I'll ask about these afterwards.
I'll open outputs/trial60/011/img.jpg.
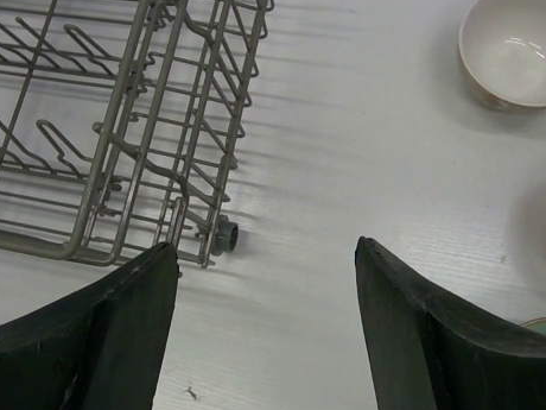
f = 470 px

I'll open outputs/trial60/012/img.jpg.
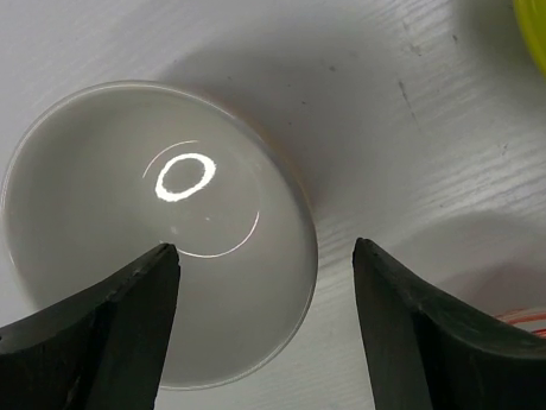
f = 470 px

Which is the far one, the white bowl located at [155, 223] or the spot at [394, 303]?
Farther: the white bowl located at [155, 223]

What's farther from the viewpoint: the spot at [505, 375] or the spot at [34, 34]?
The farther one is the spot at [34, 34].

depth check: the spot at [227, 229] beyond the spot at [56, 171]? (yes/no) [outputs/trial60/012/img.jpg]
Yes.

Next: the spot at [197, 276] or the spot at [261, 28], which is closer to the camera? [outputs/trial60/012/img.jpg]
The spot at [261, 28] is the nearer one.

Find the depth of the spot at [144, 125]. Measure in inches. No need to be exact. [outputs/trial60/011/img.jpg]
Somewhere near 17 inches.

